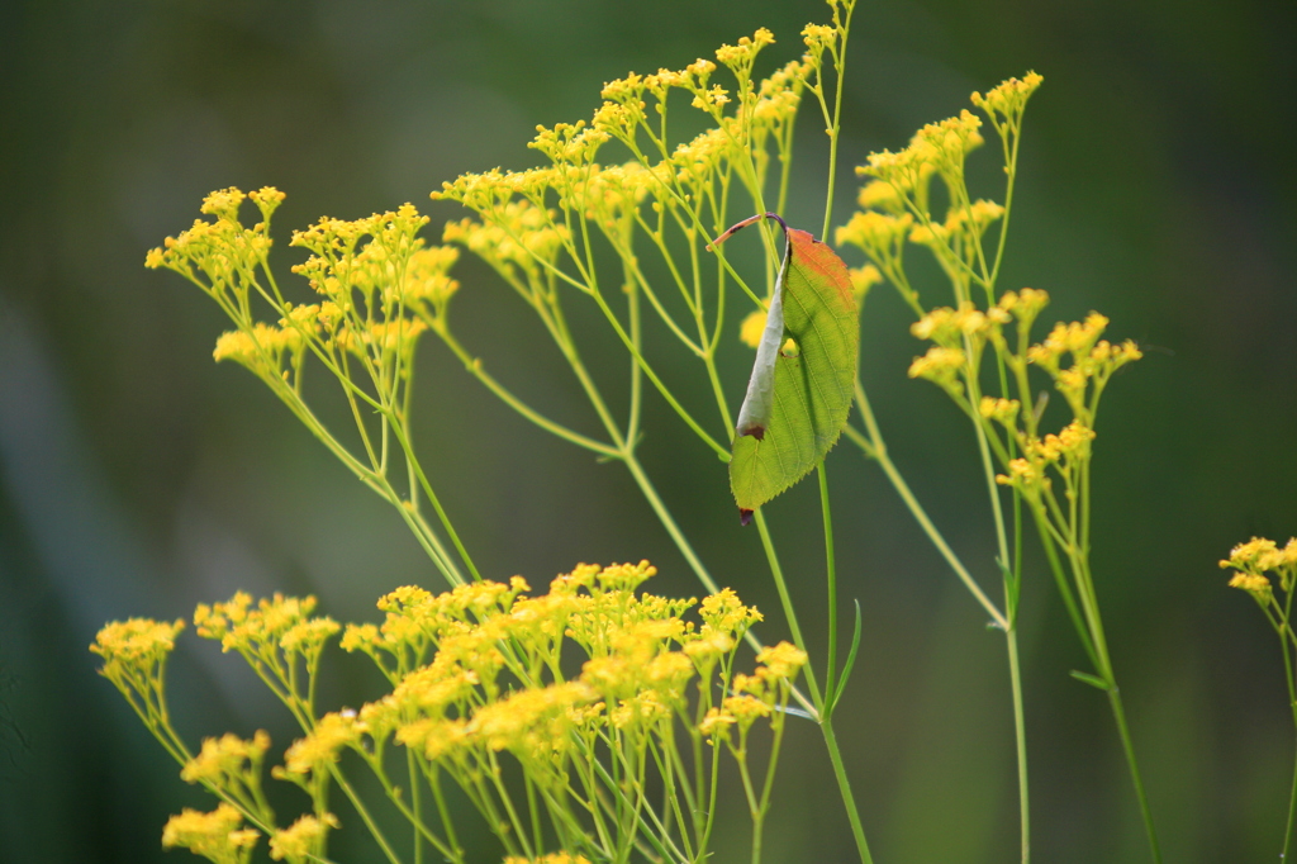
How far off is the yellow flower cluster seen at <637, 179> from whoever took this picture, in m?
Depth: 0.252m.

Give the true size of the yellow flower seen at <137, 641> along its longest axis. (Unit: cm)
Best guess, 2.0cm.

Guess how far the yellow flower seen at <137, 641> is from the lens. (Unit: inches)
Roughly 9.3in.

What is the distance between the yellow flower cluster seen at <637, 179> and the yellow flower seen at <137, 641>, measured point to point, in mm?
Roughly 141mm in a straight line.

